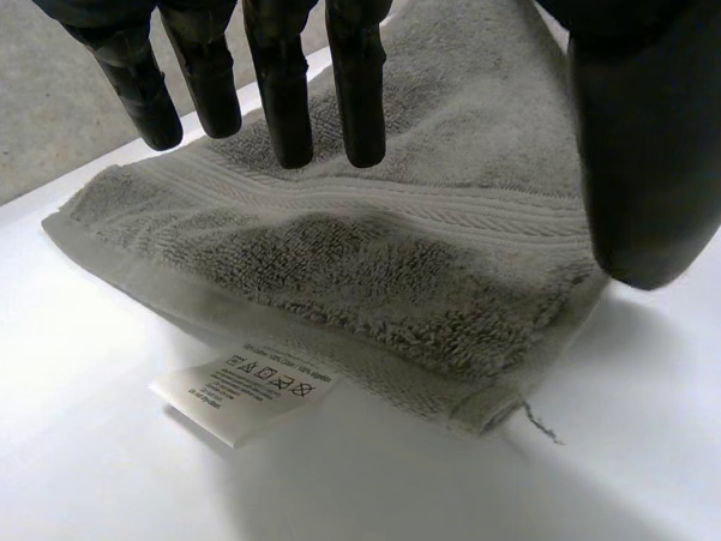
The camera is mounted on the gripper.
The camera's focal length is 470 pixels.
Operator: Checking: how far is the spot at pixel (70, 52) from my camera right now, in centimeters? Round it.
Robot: 57 centimeters.
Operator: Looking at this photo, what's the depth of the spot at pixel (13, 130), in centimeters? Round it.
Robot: 56 centimeters.
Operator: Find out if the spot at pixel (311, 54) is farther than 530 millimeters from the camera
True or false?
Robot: True.
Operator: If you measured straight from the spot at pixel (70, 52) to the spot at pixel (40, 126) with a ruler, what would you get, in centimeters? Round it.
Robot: 10 centimeters.
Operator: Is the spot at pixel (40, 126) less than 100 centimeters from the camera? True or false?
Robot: True.
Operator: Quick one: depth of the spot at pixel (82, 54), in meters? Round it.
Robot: 0.58 meters.
